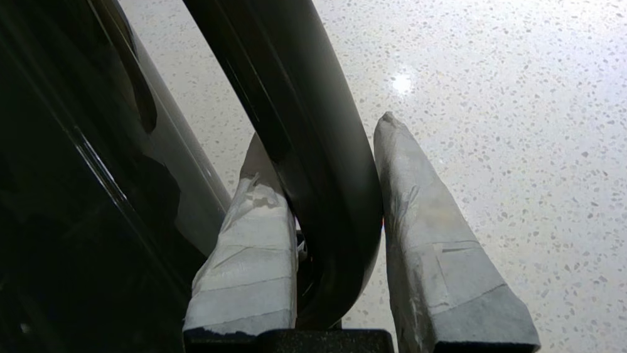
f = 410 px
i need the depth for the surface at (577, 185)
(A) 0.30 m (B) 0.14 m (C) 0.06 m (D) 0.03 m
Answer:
A
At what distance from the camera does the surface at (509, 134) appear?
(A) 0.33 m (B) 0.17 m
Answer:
A
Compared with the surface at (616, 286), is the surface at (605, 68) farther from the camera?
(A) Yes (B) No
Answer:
A
